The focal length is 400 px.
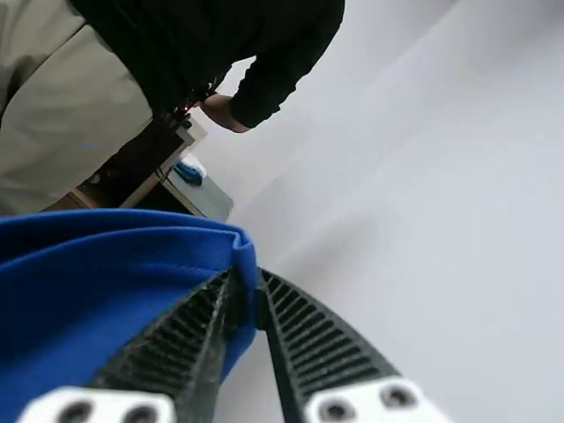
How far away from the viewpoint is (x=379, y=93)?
1.52 metres

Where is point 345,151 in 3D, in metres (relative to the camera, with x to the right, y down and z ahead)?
(0.241, -0.191, 1.401)

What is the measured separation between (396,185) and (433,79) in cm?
50.6

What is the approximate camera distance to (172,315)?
4.02 inches

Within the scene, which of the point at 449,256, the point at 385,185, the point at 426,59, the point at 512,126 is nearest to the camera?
the point at 449,256

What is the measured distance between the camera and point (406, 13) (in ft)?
4.93

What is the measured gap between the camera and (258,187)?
5.227ft

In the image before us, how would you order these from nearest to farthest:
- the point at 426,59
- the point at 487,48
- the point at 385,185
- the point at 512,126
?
the point at 512,126
the point at 385,185
the point at 487,48
the point at 426,59

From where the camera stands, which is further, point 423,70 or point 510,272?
point 423,70

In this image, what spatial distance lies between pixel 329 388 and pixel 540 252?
71.4cm

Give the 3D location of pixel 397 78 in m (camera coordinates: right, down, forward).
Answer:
(0.451, -0.474, 1.501)

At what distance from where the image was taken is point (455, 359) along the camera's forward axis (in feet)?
2.04

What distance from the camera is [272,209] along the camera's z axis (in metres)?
1.45

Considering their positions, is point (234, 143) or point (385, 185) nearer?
point (385, 185)

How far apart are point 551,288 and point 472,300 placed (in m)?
0.12

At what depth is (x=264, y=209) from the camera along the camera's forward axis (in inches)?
58.43

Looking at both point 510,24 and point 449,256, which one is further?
point 510,24

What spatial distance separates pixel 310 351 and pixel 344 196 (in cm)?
114.5

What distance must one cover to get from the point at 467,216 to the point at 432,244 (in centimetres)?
9.1

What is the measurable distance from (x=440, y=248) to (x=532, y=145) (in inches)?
12.03

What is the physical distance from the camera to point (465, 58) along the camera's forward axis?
4.332ft

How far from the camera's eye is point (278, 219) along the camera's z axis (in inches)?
54.30

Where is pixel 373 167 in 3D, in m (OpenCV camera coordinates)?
(0.293, -0.115, 1.223)
